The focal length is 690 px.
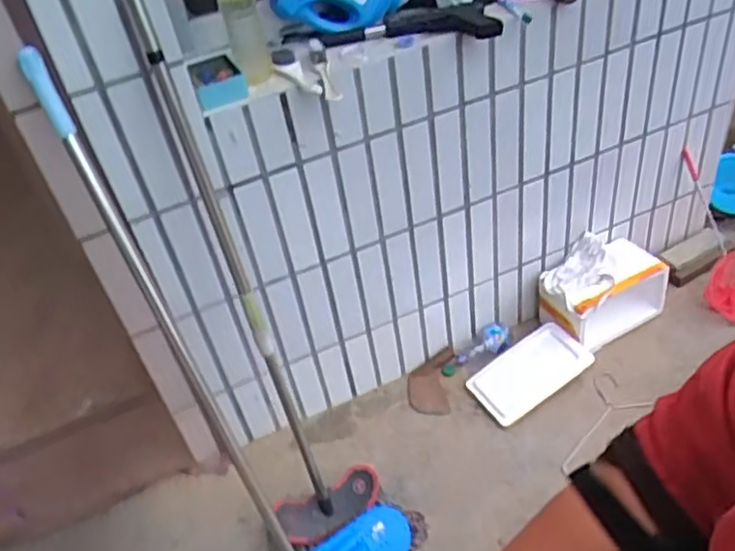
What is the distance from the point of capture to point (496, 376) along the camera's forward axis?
5.232ft

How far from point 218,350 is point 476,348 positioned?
637 millimetres

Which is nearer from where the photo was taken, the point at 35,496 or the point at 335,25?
the point at 335,25

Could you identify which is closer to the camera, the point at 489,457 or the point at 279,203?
the point at 279,203

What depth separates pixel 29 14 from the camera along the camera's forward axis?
3.015 ft

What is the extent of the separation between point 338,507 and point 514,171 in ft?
2.602

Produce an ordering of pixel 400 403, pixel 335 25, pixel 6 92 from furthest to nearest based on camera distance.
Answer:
pixel 400 403 → pixel 335 25 → pixel 6 92

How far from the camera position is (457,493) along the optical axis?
1.458 metres

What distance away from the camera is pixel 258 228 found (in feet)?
4.271

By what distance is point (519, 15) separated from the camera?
3.727 feet

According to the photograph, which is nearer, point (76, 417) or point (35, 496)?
point (35, 496)

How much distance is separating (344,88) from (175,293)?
49.9cm

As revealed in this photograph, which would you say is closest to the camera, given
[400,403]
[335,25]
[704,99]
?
[335,25]

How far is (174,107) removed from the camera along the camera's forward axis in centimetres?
108.3

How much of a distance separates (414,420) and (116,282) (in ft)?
2.428

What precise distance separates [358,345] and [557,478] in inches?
20.67

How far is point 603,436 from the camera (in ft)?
4.870

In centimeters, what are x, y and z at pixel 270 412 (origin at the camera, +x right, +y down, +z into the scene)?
(-22.5, 31.6, 158.5)

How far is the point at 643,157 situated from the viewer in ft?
4.969

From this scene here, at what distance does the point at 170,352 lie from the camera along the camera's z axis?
1371 mm

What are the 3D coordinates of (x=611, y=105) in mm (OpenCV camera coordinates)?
(489, -340, 1372)

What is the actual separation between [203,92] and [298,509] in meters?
0.874

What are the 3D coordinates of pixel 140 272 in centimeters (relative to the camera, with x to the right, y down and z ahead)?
(-40.9, -0.6, 123.5)
